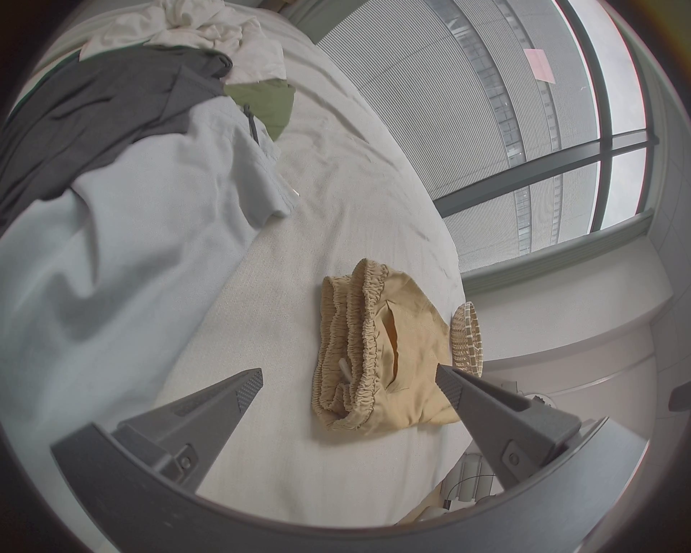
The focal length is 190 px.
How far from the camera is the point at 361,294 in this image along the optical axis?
0.171 metres

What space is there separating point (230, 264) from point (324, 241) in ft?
0.381

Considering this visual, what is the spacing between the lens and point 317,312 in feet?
0.612

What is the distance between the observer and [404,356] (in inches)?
8.98

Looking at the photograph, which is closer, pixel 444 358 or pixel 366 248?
pixel 366 248

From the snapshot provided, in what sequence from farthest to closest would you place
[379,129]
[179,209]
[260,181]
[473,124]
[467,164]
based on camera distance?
[467,164] → [473,124] → [379,129] → [260,181] → [179,209]

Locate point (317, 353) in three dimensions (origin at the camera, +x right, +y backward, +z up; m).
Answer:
(-0.027, -0.172, -0.074)

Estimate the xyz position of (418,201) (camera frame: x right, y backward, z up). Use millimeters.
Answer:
(299, -702, 307)

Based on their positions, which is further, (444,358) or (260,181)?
(444,358)

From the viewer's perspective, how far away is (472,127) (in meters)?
0.817

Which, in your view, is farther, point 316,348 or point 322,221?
point 322,221

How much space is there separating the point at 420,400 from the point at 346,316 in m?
0.229

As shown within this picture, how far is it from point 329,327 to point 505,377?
2.482 meters

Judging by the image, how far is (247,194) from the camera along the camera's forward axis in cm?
13.8

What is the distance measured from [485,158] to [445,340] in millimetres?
1286

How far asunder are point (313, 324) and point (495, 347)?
6.826ft

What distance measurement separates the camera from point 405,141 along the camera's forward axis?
995mm

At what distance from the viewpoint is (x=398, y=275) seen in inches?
8.67

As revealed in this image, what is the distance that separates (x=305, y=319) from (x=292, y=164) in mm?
191

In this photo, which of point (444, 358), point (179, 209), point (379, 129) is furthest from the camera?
point (379, 129)

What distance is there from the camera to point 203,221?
0.107 meters

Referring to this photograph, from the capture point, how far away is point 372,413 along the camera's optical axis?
140 millimetres

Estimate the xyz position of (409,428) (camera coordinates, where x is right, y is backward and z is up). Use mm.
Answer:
(110, -257, -262)
